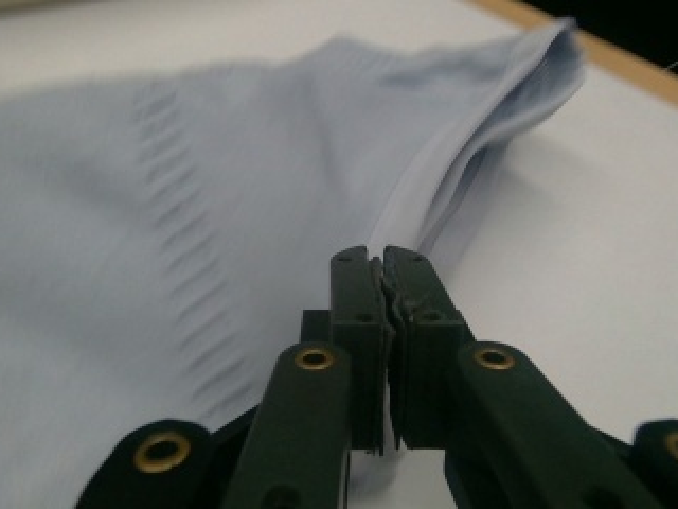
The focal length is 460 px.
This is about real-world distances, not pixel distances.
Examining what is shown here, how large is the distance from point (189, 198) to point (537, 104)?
14.4 cm

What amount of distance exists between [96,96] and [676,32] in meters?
1.913

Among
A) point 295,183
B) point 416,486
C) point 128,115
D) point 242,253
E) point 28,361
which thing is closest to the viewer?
point 28,361

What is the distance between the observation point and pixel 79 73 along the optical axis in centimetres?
24.9

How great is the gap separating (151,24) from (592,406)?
31.7 cm

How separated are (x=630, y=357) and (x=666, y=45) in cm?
188.0

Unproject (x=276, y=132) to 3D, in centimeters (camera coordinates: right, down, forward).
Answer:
(-2.9, -5.7, 21.6)

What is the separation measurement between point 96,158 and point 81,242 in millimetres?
49

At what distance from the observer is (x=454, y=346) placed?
7.3cm

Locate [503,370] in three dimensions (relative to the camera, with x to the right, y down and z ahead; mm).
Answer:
(23, 16, 65)

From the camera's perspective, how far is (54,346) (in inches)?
4.52

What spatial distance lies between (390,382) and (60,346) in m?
0.088

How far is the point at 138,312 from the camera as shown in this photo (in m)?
0.130

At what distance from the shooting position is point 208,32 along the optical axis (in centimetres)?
29.3

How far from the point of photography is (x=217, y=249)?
0.537 ft

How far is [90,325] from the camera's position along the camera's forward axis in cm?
12.2

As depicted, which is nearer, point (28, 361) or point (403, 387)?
point (403, 387)

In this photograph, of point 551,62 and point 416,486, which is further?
point 551,62

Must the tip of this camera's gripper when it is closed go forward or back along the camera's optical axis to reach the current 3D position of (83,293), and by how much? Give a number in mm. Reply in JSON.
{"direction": "forward", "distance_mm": 21}

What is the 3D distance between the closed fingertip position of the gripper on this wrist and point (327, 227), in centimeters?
6.9

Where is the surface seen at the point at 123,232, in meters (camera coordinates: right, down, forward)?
(-0.077, -0.008, 0.164)

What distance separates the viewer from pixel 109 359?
11.4cm

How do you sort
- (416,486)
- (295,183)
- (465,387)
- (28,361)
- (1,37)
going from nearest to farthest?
1. (465,387)
2. (28,361)
3. (416,486)
4. (295,183)
5. (1,37)

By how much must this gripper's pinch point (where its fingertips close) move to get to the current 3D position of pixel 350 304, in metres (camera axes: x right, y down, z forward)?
(-0.006, 0.002, -0.034)

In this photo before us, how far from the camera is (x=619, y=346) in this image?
6.92 inches

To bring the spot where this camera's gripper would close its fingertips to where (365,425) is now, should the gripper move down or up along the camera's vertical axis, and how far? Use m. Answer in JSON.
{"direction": "down", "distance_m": 0.021}

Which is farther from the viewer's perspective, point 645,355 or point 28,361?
point 645,355
